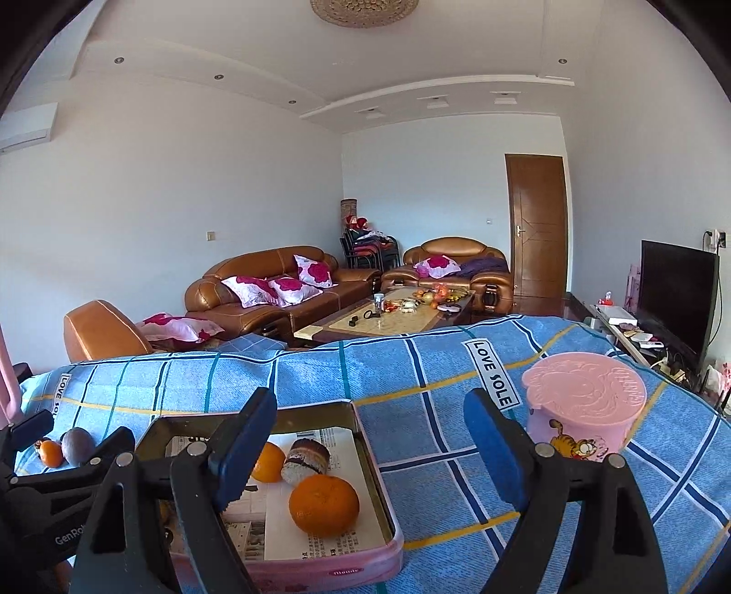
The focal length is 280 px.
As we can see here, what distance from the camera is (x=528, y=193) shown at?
329.4 cm

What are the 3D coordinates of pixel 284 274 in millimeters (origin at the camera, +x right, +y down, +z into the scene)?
(-890, -421, 2865)

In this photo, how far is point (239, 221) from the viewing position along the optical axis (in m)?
2.671

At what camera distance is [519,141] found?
3096mm

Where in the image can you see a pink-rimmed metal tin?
(320, 568)

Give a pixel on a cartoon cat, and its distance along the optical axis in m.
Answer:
(566, 442), 0.136 m

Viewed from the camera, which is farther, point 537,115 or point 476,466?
point 537,115

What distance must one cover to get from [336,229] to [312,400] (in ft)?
13.858

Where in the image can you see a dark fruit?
[78, 446]

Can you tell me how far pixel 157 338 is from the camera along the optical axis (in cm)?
104.9

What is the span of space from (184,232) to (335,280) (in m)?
1.829

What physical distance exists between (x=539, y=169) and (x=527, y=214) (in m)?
0.755

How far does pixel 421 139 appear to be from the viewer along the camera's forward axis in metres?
3.676

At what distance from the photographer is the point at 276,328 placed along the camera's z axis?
198.8cm

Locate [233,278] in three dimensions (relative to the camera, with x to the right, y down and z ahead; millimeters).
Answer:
(-1160, -311, 2210)

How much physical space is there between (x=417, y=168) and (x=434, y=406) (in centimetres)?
430.9

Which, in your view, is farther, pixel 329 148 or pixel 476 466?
pixel 329 148

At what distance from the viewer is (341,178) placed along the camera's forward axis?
428.2 centimetres

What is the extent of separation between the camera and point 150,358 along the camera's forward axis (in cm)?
29.5

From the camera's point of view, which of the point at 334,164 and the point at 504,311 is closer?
the point at 504,311
